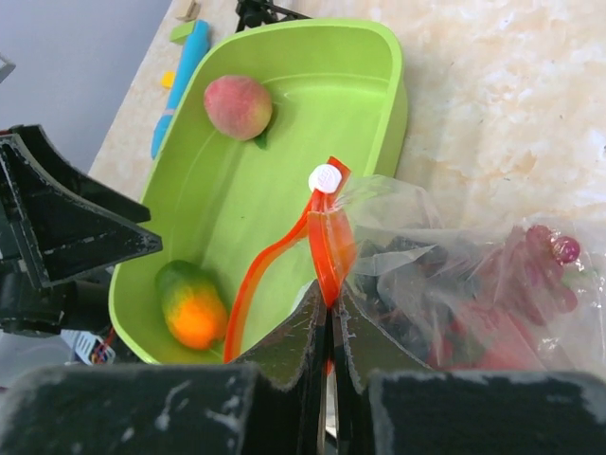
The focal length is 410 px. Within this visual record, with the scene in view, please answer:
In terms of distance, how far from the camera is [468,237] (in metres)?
0.317

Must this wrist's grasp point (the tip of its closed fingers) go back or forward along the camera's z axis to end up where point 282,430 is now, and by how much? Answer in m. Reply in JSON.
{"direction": "back", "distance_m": 0.099}

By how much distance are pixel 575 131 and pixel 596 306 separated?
0.139 m

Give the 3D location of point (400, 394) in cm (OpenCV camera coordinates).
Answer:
(0.8, 1.3, 3.1)

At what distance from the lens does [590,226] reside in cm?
28.1

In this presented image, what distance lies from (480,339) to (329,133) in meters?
0.272

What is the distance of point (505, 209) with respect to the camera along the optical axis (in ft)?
1.050

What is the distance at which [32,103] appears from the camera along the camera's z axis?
2.330 feet

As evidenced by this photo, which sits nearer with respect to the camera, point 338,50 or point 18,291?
point 338,50

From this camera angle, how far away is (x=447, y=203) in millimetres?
351

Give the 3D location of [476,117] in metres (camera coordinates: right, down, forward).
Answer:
(0.157, -0.100, 0.357)

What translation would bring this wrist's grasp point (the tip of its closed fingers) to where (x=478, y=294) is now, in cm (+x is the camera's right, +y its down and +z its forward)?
(11.5, 2.6, 13.2)

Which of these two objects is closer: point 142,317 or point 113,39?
point 142,317

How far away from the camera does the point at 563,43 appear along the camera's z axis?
1.079ft

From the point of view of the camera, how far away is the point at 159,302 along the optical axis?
46.1cm

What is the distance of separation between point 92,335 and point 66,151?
1.178 ft

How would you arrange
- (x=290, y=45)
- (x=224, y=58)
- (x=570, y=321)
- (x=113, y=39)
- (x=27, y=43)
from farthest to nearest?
(x=113, y=39), (x=27, y=43), (x=224, y=58), (x=290, y=45), (x=570, y=321)

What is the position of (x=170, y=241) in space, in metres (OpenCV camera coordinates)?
(-0.154, 0.016, 0.499)

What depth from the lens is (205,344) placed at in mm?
417

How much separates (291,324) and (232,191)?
0.424m

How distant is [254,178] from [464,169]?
24.7cm

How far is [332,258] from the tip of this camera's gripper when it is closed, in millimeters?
23

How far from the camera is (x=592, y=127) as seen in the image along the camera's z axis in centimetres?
29.8

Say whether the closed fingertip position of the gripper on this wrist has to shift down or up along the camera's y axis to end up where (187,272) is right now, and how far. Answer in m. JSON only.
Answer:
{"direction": "down", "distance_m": 0.027}

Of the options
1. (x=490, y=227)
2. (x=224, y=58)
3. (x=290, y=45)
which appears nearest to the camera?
(x=490, y=227)

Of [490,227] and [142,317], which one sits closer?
[490,227]

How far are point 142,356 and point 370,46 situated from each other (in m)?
0.361
